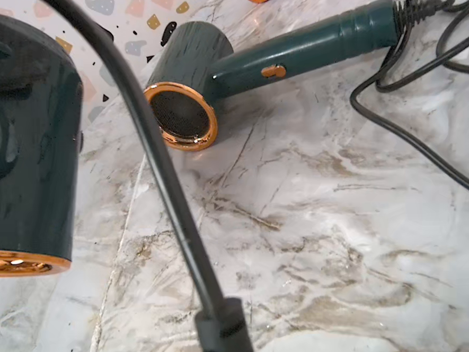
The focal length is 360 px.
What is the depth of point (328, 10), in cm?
38.4
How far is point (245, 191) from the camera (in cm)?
29.3
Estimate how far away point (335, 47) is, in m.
0.29
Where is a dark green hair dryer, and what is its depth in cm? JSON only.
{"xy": [201, 75], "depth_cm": 32.2}
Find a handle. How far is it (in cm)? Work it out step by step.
Pixel: (360, 31)
Edge pixels: (212, 79), (394, 19)
Size in the image = sqrt((394 - 212)**2 + (79 - 19)**2) = 192 px
Real size ~ 15.9 cm
Depth = focal length * real size / size in the image = 360 * 15.9 / 192 = 29.8 cm
